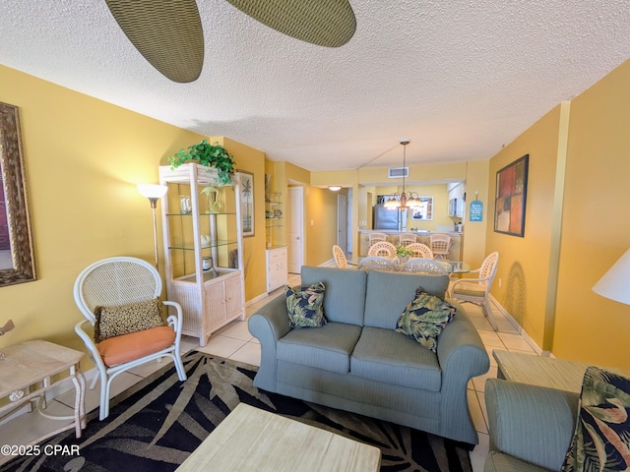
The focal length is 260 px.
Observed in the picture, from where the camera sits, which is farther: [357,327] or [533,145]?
[533,145]

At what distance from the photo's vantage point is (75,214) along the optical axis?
2139 millimetres

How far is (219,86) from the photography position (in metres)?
2.04

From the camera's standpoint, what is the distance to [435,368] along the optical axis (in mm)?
1604

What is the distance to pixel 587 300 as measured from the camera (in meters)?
2.01

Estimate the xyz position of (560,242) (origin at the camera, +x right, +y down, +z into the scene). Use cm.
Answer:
(224, 6, 240)

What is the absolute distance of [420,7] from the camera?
4.15ft

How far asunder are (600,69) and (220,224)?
12.0ft

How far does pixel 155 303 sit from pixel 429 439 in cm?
231

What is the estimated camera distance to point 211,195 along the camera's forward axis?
10.0ft

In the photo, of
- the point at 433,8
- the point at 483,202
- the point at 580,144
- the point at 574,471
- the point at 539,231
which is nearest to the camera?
the point at 574,471

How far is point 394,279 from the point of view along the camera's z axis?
2.27 meters

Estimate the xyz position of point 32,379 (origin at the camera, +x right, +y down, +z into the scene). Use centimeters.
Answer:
(-156, 79, 146)

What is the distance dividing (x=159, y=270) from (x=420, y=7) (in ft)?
10.0

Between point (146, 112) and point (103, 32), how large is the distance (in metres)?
1.26

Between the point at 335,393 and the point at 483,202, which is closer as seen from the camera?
the point at 335,393

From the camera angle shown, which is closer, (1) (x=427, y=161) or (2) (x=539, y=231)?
(2) (x=539, y=231)

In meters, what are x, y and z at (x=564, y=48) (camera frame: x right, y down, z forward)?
(1.48, -1.11, 1.57)

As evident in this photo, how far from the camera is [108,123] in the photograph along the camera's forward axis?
7.72 feet

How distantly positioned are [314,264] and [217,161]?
4.20m

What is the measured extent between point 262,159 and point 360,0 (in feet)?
10.3

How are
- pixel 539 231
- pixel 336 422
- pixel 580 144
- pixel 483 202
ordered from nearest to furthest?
pixel 336 422 < pixel 580 144 < pixel 539 231 < pixel 483 202

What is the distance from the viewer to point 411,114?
103 inches
